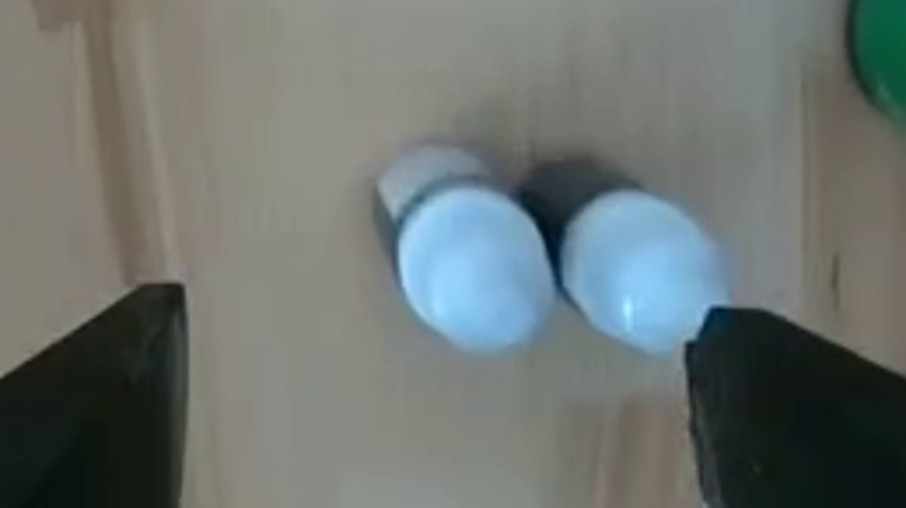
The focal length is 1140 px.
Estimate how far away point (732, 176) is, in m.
0.17
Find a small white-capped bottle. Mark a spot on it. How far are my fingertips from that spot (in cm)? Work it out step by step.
Where the fingertips would meet: pixel (454, 343), depth ~ 11.0 cm
Small white-capped bottle: pixel (466, 250), depth ~ 13.8 cm
Forward = object depth - fingertip depth = 13.8 - 11.0 = 2.8 cm
Right of the fingertips ~ 0.4 cm
Down from the fingertips ~ -0.6 cm
Distance = sqrt(forward**2 + right**2 + down**2) = sqrt(2.8**2 + 0.4**2 + (-0.6)**2) = 2.9 cm
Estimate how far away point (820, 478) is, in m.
0.08
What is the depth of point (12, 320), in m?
0.16
